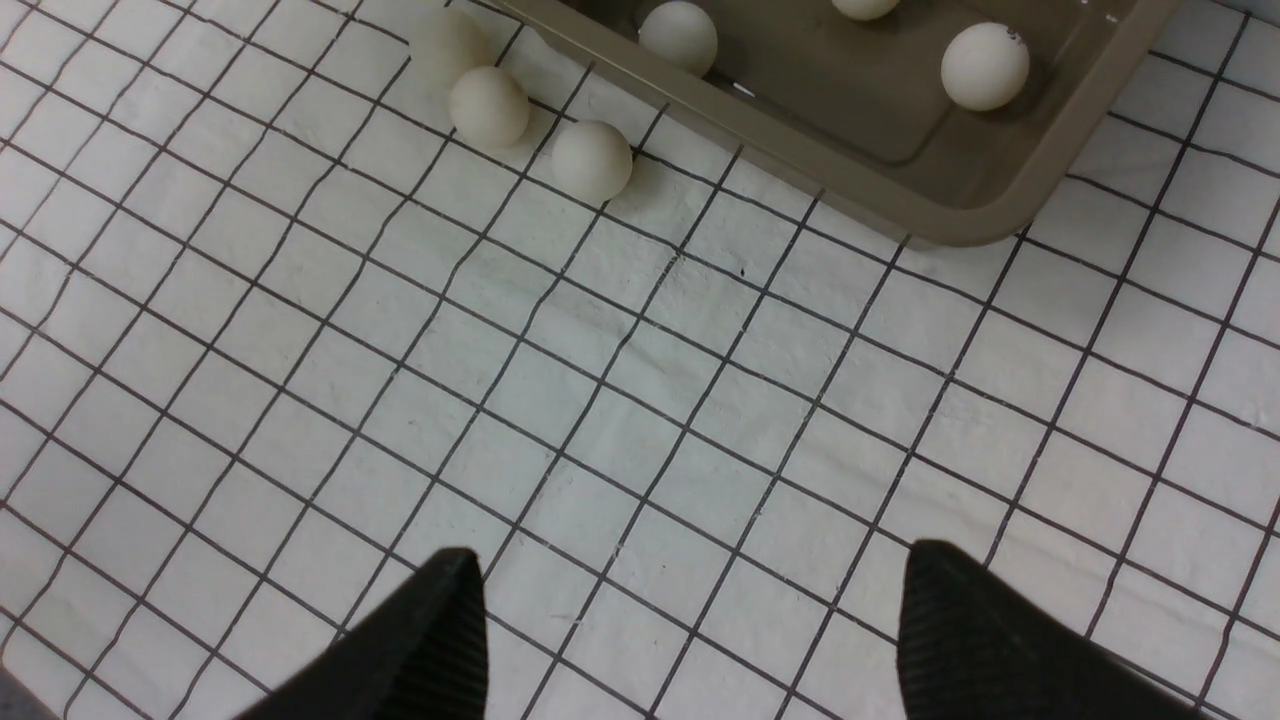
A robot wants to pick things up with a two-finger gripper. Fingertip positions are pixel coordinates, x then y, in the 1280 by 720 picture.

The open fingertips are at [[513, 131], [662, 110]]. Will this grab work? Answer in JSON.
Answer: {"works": false, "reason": "slips"}

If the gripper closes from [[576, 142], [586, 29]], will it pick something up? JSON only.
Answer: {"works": false, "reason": "finger_hits_object"}

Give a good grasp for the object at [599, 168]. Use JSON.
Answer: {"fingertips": [[540, 156], [654, 159]]}

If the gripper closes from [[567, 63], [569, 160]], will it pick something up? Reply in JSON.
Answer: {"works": false, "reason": "misses"}

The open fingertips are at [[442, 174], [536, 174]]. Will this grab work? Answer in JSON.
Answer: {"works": false, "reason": "misses"}

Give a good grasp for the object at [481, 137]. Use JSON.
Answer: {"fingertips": [[447, 119], [540, 115]]}

